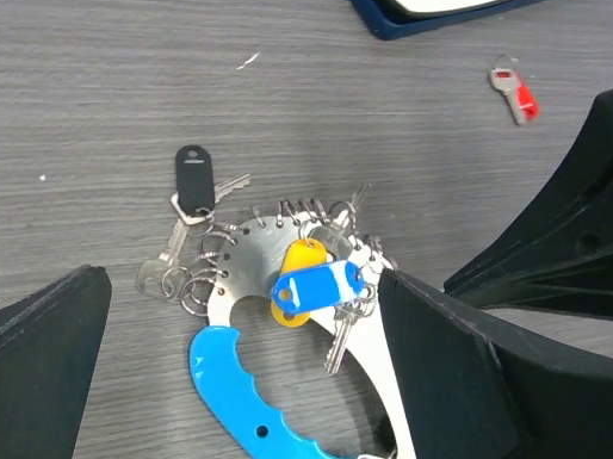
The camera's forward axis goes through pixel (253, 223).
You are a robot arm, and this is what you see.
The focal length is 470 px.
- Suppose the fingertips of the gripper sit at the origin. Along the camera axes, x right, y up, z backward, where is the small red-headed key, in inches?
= (8.4, 5.3, -9.1)
